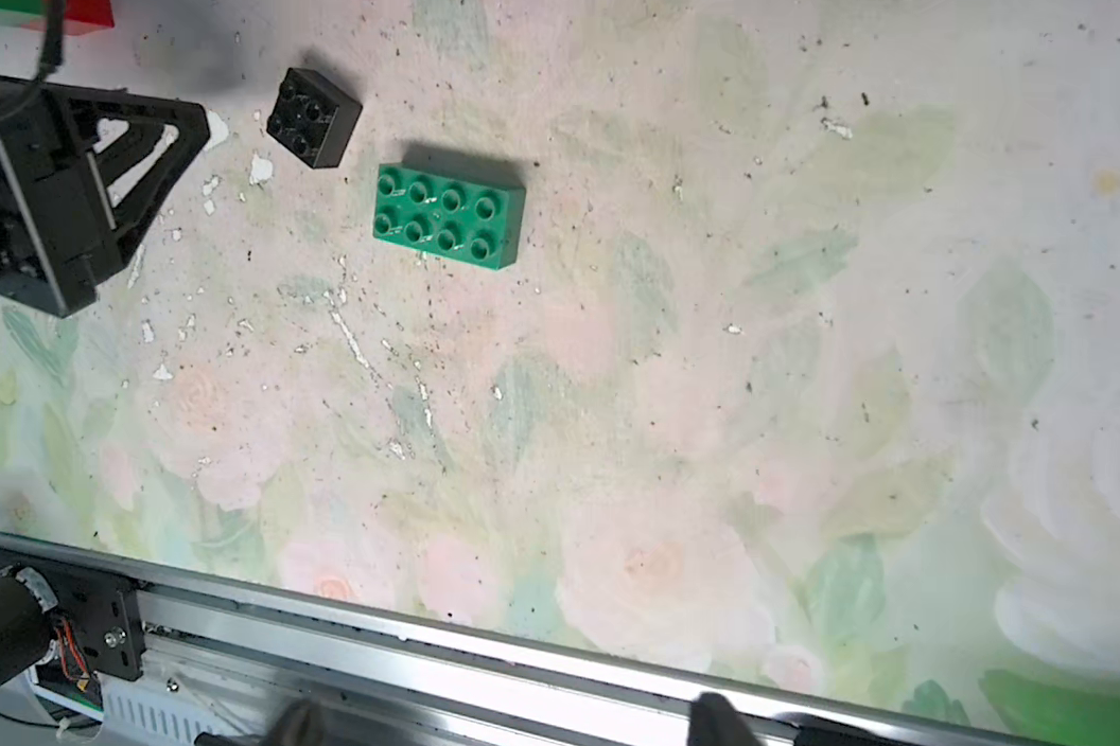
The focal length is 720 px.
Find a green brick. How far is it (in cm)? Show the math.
Location: (433, 213)
Opposite edges: (439, 255), (453, 179)
Size in pixels = sqrt((453 - 439)^2 + (255 - 179)^2) = 77 px
Actual size: about 3.1 cm
Distance from the camera = focal length * actual size / size in pixels = 720 * 3.1 / 77 = 29.0 cm
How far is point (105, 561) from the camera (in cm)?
49.3
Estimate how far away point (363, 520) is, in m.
0.388
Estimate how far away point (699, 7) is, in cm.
27.0
